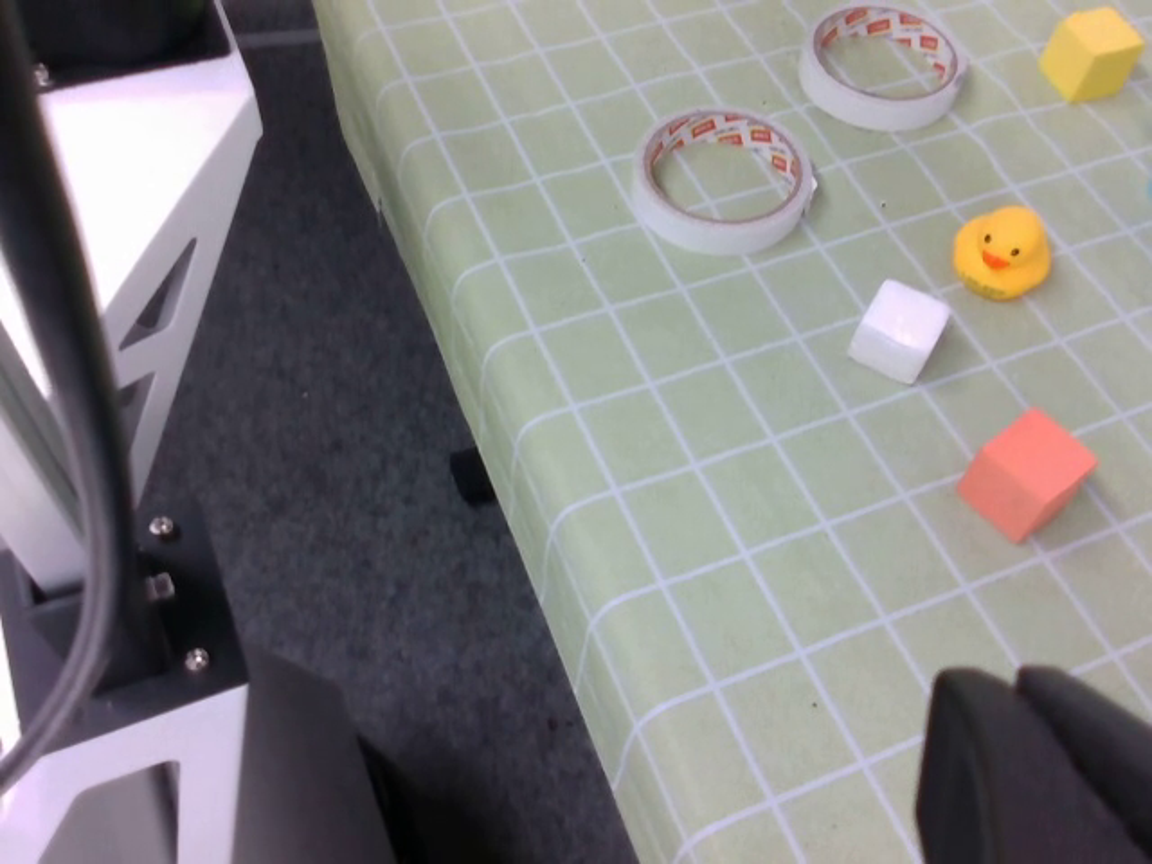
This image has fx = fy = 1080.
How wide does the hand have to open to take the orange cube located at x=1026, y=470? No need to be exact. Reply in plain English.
The orange cube located at x=1026, y=470 has a width of 5 centimetres.
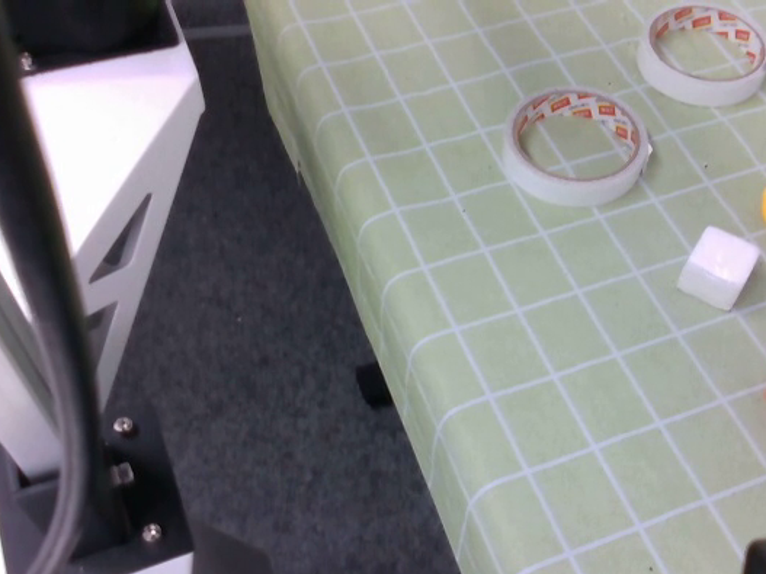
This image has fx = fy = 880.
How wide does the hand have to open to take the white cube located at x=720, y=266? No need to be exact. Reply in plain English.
The white cube located at x=720, y=266 has a width of 3 centimetres.
